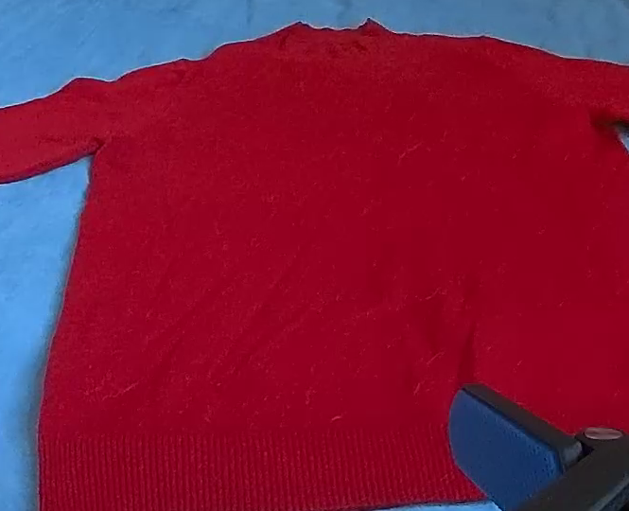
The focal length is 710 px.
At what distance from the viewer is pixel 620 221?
0.501 m

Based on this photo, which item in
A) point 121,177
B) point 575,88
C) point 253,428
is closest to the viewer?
point 253,428

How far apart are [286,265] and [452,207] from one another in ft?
0.449

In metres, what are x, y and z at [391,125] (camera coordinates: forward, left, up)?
(0.597, -0.067, 0.111)

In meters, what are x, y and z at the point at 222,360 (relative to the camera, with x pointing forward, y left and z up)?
(0.403, 0.052, -0.061)

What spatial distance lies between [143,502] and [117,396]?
2.81 inches

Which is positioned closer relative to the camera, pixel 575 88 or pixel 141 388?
pixel 141 388

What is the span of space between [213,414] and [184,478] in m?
0.042

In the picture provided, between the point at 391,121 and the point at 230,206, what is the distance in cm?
17.5

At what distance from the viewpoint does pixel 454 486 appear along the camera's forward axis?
1.118 ft

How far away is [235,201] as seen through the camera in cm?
51.6

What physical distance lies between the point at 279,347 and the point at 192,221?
13.3 cm

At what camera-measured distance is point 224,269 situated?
460 millimetres

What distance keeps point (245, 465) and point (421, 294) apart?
163 millimetres

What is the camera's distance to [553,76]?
668 millimetres

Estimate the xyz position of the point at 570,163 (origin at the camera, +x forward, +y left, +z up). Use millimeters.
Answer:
(558, -215, 75)

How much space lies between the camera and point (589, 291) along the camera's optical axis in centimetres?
44.6

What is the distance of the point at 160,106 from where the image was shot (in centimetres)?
62.3

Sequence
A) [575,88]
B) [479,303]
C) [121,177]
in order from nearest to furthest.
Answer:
[479,303], [121,177], [575,88]

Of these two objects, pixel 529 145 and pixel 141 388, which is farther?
pixel 529 145

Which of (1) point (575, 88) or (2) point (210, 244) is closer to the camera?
(2) point (210, 244)

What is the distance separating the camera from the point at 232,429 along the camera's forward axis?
36.5 centimetres

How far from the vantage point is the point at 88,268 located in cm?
45.7
